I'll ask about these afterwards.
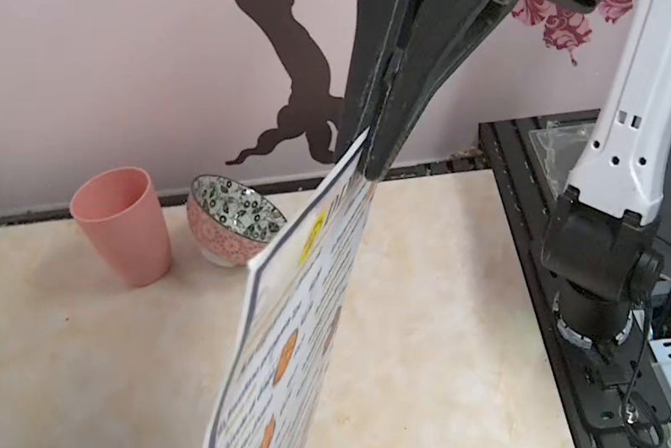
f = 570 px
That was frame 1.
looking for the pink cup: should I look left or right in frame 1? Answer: left
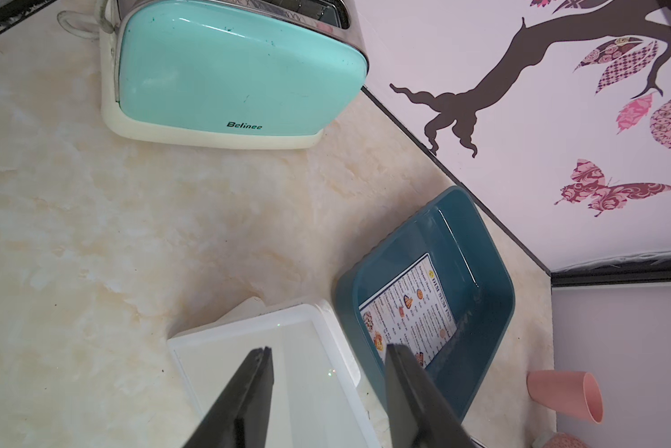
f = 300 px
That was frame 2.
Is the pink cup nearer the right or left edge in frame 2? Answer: right
